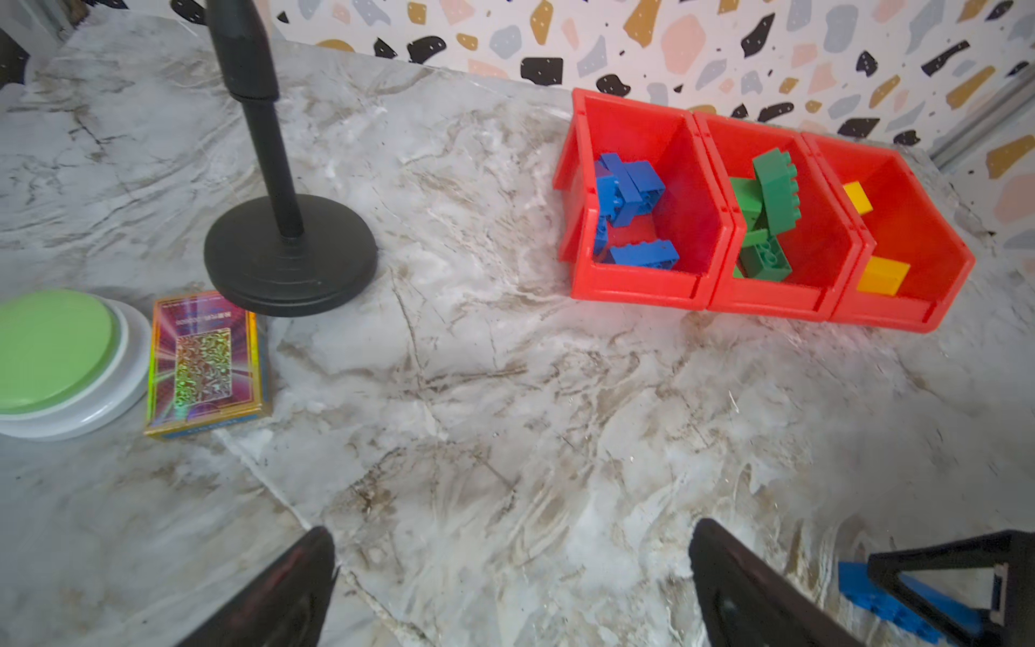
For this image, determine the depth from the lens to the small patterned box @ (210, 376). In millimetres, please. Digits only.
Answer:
225
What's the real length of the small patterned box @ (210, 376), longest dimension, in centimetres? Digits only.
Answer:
8.9
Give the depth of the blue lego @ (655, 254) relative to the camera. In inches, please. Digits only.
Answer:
12.5
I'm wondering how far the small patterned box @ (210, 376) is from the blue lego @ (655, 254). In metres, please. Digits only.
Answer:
0.340
